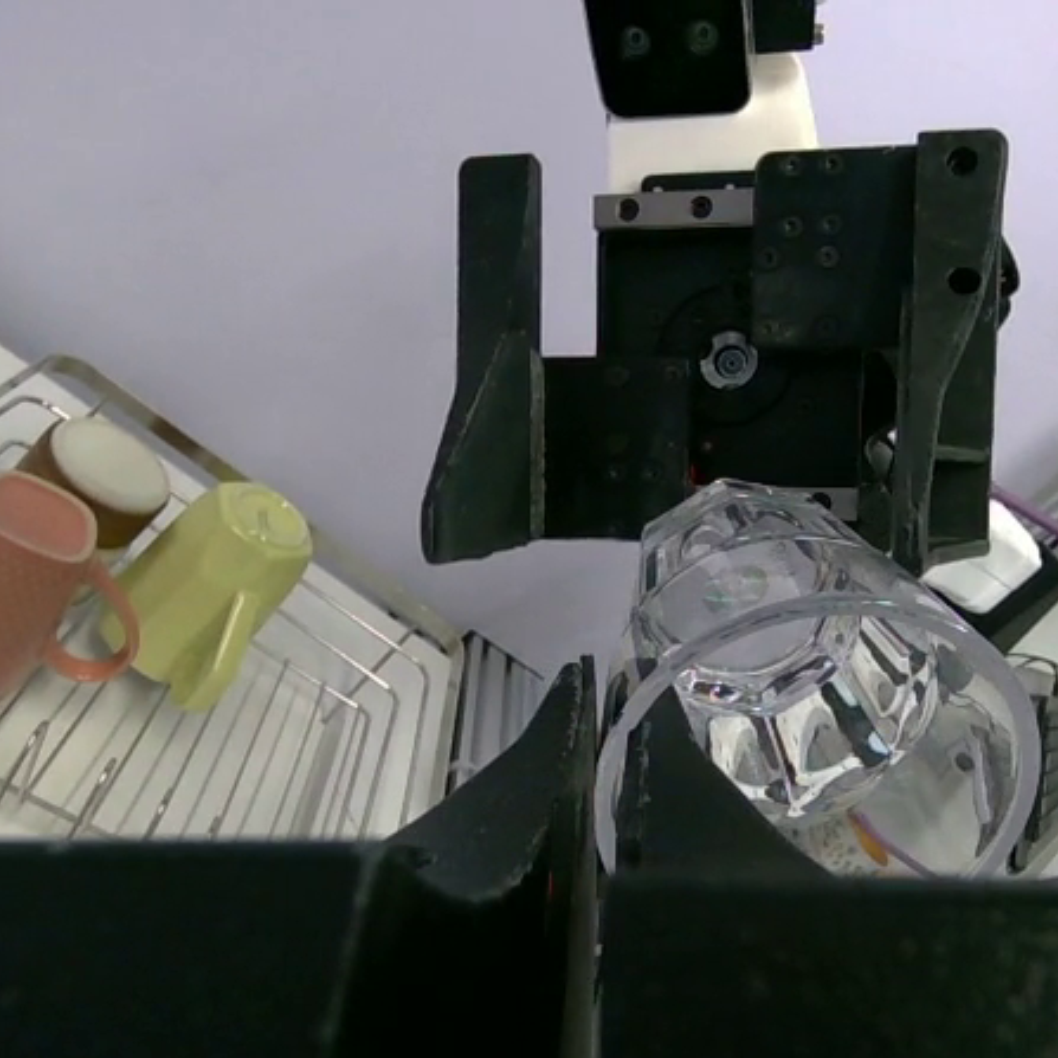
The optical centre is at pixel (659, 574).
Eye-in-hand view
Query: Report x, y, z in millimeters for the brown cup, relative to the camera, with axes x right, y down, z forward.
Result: (-297, -54, 495)
